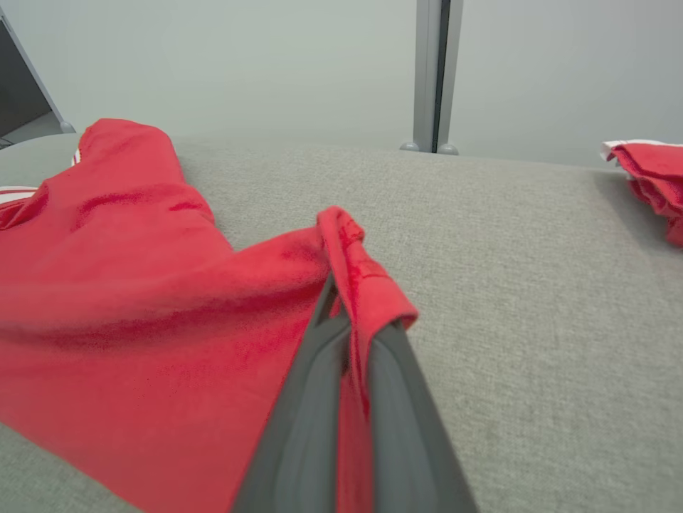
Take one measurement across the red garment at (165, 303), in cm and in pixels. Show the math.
Real size ≈ 16.3 cm
Opposite edges: (91, 476), (208, 207)
Size in pixels = √((208 - 91)² + (476 - 207)²) = 293 px
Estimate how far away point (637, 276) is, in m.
0.199
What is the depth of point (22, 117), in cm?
166.7
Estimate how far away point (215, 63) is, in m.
0.666
